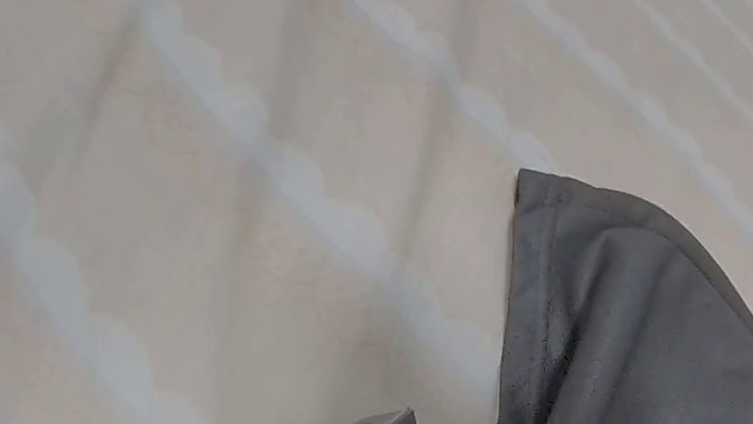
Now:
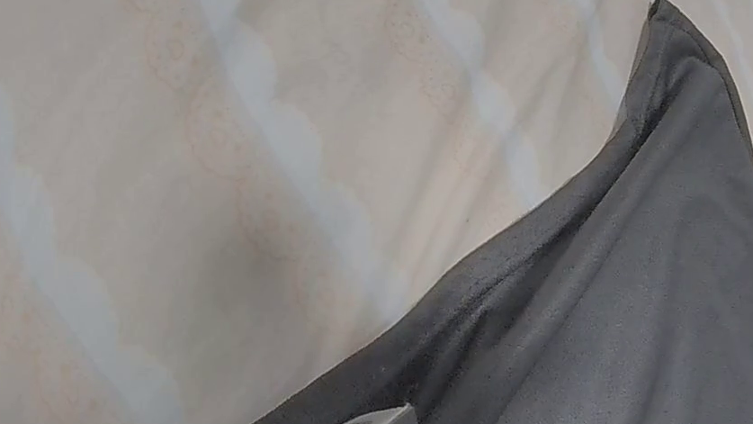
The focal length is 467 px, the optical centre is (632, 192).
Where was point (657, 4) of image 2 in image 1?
[521, 183]
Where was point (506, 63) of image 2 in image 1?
out of view
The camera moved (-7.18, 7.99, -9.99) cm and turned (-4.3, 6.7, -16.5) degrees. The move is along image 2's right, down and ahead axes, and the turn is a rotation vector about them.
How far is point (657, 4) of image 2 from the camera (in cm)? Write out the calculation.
In image 1: (521, 183)
Lens distortion: small
Without the rotation = (521, 183) rotated by (4.3, -6.7, 16.5) degrees = (474, 107)
Disparity in x = 474 - 657 = -183 px
Pixels from centre = 474 - 632 = -158 px
Depth = (focal length × move right - pixels from centre × move ahead) / disparity = (467 × (-7.18) - (-158) × (-9.99)) / (-183) = (-3353.06 - 1578.42) / (-183) = -4931.48 / (-183) = 26.9 cm
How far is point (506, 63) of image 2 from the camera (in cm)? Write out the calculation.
In image 1: out of view, so can't triangulate
Depth ≈ 18.7 cm
